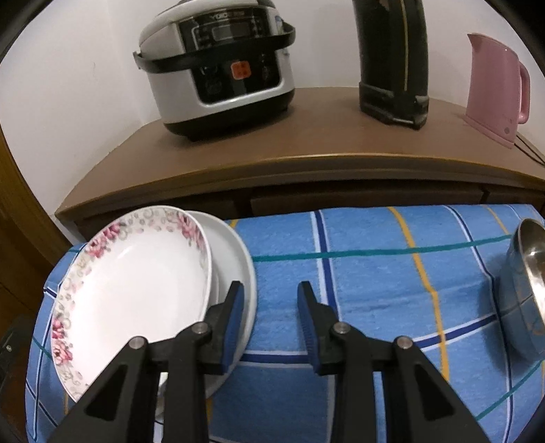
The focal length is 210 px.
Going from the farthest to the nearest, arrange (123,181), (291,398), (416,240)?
(123,181)
(416,240)
(291,398)

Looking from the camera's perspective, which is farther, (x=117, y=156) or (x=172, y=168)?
(x=117, y=156)

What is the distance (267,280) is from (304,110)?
265mm

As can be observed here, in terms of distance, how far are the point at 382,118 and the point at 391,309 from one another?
242mm

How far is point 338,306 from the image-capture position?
129 millimetres

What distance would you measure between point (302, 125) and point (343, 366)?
0.830ft

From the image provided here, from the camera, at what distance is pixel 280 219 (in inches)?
7.74

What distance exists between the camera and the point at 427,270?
0.133 m

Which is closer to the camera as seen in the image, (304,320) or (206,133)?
(304,320)

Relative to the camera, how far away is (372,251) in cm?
15.5

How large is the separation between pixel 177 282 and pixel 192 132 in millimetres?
197

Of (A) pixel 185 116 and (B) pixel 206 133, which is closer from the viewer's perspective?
(A) pixel 185 116

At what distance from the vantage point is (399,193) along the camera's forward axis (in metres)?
0.203

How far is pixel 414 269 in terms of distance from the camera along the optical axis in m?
0.136

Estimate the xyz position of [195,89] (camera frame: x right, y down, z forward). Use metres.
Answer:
(-0.086, -0.151, 0.197)

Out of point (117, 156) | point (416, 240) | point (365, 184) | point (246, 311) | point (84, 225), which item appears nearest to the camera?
point (246, 311)

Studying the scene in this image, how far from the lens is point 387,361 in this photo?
0.196 ft

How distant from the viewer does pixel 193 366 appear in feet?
0.177

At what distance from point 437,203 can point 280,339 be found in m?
0.234

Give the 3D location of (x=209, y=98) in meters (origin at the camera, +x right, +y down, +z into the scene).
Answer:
(-0.071, -0.142, 0.207)

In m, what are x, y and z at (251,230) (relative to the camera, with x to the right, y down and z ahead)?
(-0.019, 0.008, 0.192)

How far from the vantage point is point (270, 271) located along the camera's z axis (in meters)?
0.158

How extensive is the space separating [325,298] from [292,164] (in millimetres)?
120
